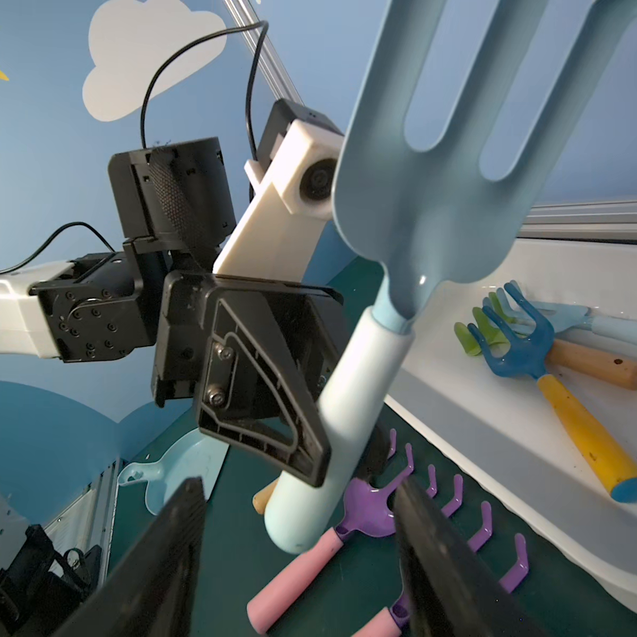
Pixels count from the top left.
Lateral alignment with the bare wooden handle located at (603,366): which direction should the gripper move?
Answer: right
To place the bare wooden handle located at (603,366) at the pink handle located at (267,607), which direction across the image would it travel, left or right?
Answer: left
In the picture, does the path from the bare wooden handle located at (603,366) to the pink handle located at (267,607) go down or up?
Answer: down
